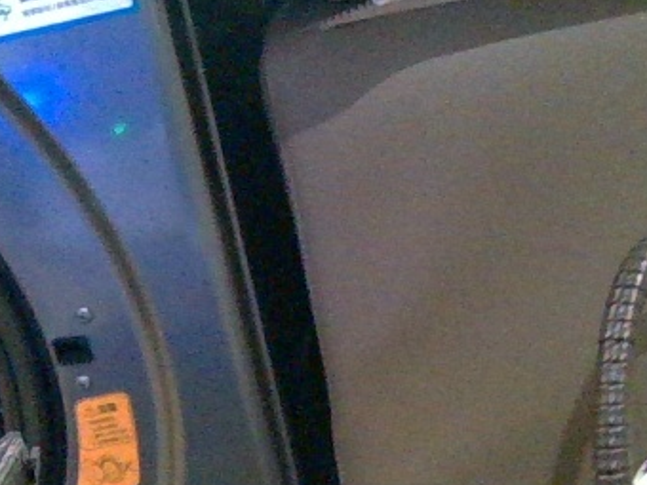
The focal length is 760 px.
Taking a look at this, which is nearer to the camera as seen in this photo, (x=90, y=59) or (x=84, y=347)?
(x=90, y=59)

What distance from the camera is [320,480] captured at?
0.43m

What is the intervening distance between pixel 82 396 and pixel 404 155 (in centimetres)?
20.2

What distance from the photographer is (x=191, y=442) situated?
38.1 centimetres

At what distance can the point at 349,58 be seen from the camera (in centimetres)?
32.8

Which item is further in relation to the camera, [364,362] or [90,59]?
[364,362]

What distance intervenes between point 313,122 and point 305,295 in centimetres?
9.9

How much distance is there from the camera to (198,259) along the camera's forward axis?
13.49 inches

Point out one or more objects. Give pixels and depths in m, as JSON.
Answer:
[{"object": "dark wrapped handle", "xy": [625, 362], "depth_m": 0.251}]

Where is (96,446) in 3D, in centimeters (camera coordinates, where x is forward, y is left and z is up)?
(39.0, 12.1, -10.8)

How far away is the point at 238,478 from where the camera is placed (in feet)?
1.27

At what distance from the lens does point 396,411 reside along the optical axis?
15.36 inches

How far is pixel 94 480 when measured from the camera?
39.8 centimetres

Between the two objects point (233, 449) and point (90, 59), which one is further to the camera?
point (233, 449)

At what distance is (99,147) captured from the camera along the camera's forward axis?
324mm

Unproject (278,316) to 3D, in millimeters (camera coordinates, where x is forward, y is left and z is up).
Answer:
(382, 23, -38)

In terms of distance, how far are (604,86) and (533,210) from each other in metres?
0.06
